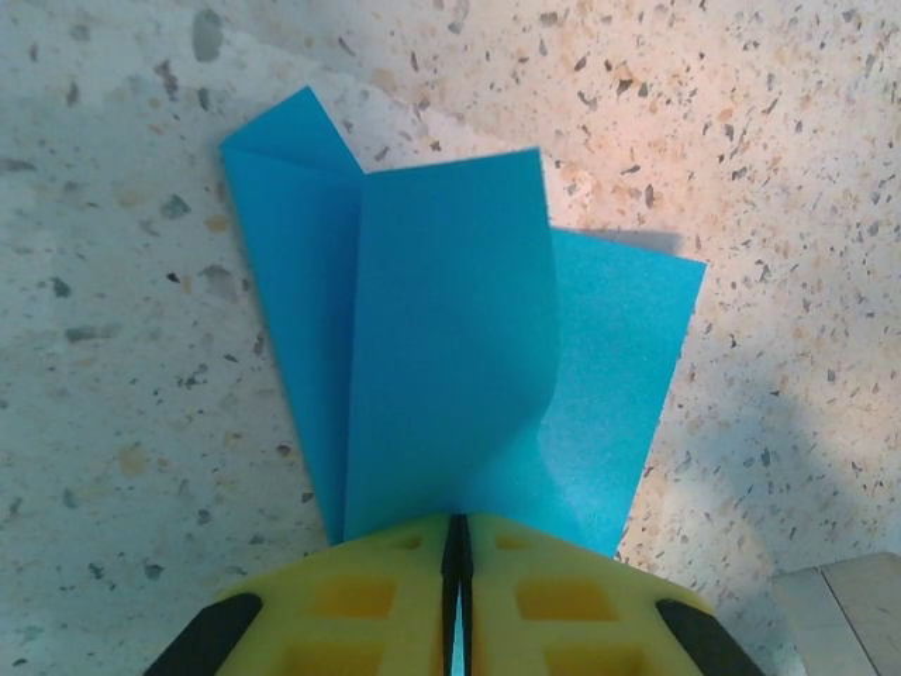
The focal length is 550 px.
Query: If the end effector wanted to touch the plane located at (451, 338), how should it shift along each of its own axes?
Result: left 0.0 inches, up 1.4 inches, forward 0.2 inches
